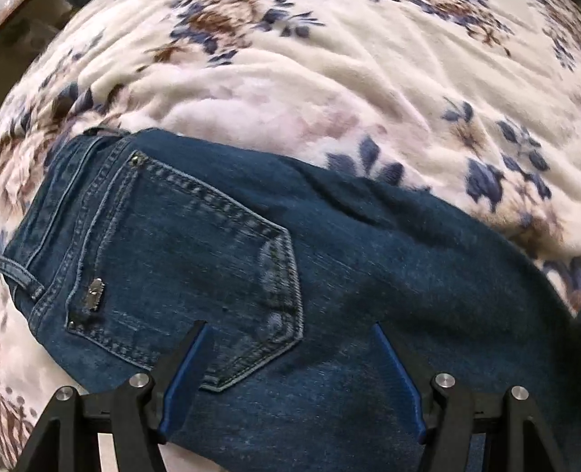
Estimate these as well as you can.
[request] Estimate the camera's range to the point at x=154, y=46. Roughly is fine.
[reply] Approximately 0.23 metres.
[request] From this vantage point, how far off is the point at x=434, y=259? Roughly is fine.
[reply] Approximately 0.13 metres.
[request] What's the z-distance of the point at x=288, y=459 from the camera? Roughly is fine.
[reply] Approximately 0.11 metres.
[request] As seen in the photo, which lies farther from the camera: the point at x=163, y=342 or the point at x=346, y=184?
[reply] The point at x=346, y=184.
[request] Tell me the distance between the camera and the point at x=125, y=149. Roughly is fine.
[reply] Approximately 0.14 metres.
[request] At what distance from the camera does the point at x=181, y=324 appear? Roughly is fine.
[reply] Approximately 0.12 metres.
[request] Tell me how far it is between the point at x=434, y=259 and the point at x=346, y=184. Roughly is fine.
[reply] Approximately 0.06 metres.
